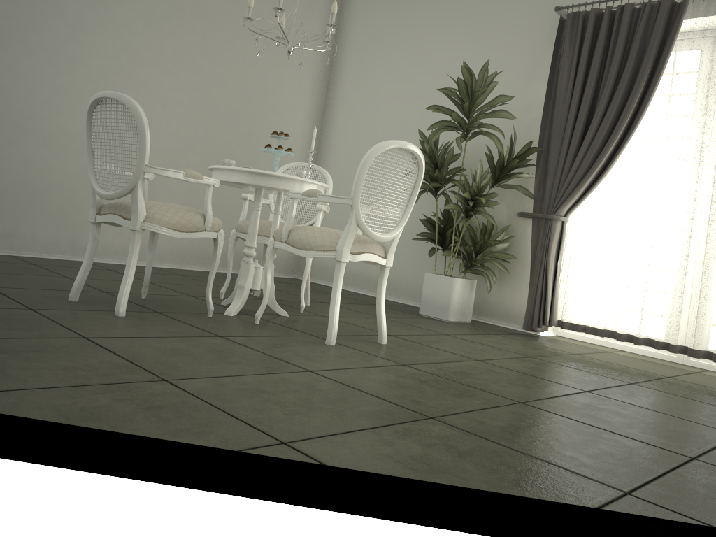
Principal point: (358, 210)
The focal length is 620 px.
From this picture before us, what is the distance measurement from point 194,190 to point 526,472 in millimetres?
4938

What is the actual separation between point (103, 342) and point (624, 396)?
229 cm

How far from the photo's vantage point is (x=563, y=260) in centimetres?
491

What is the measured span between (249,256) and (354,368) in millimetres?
1295

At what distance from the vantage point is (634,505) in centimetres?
148

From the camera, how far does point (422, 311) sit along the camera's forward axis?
5.06 metres

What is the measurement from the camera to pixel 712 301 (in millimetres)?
4138

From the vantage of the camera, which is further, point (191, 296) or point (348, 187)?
point (348, 187)

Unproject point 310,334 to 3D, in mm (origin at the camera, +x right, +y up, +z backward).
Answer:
(-252, -655, -3251)

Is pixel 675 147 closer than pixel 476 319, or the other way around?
pixel 675 147

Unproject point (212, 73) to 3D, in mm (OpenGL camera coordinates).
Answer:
(-1429, 1344, -6053)

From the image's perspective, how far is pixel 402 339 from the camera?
3.58 meters

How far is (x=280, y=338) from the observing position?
299 cm

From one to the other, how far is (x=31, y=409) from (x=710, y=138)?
14.3 ft

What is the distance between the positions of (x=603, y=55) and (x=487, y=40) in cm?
128

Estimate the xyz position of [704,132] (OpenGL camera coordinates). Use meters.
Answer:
(2.39, 0.54, -4.27)

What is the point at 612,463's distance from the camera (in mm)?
1783

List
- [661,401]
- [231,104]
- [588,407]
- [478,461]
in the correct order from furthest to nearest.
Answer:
[231,104], [661,401], [588,407], [478,461]

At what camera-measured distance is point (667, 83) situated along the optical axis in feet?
14.9

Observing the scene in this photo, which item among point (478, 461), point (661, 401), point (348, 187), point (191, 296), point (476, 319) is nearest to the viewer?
point (478, 461)

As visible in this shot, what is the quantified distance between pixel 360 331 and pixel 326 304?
3.87ft

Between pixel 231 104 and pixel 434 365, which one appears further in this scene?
pixel 231 104

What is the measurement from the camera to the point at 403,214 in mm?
3329
